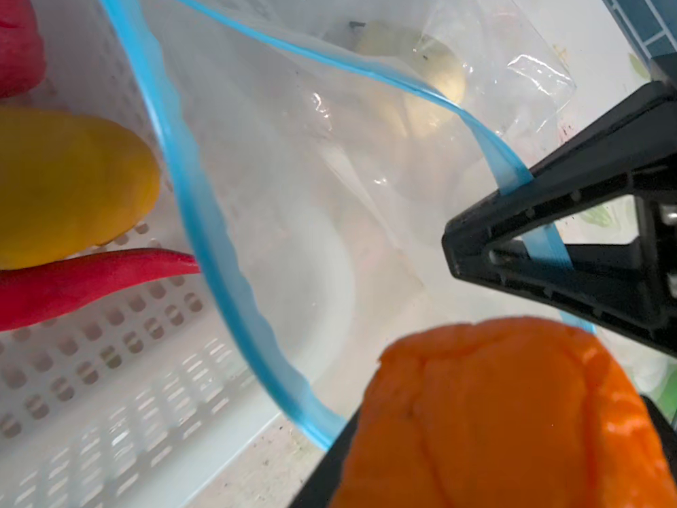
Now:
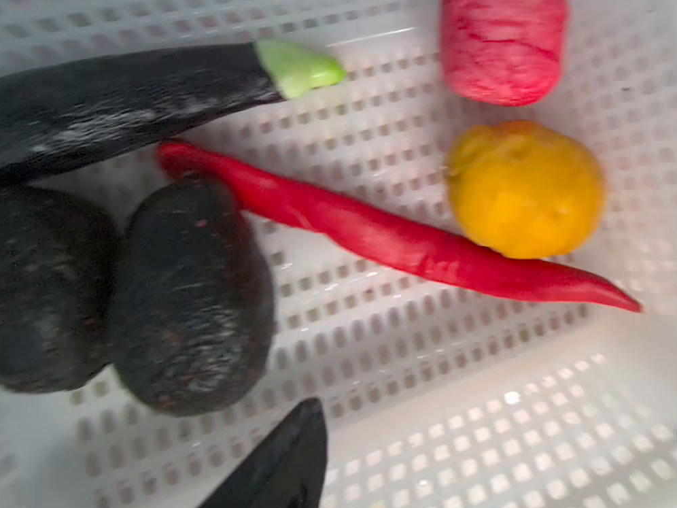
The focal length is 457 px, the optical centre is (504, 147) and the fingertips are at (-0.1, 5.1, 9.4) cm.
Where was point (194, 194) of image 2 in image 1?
out of view
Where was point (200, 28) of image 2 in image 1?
out of view
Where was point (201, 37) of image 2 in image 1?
out of view
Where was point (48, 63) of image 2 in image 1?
out of view
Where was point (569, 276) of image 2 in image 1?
[118, 263]
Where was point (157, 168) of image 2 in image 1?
out of view
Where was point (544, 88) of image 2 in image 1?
[6, 61]
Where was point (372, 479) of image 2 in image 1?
out of view
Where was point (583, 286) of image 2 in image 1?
[128, 268]
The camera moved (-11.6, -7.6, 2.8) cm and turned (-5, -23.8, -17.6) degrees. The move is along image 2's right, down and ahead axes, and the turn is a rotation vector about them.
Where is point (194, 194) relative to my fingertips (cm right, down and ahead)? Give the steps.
Match in image 1: out of view, so can't triangulate
Depth by eye ≈ 19.4 cm
Right of the camera ≈ -13.2 cm
Down from the camera ≈ 1.8 cm
Offset = (right, down, depth) − fingertips = (-13.2, 1.8, 19.4) − (-0.1, 5.1, 9.4) = (-13.1, -3.3, 10.0) cm
Is that point where the fingertips would close? no
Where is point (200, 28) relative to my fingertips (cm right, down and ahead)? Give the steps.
Match in image 1: out of view, so can't triangulate
Depth by eye ≈ 21.3 cm
Right of the camera ≈ -14.2 cm
Down from the camera ≈ -5.2 cm
Offset = (right, down, depth) − fingertips = (-14.2, -5.2, 21.3) − (-0.1, 5.1, 9.4) = (-14.1, -10.3, 11.9) cm
Is that point where the fingertips would close? no
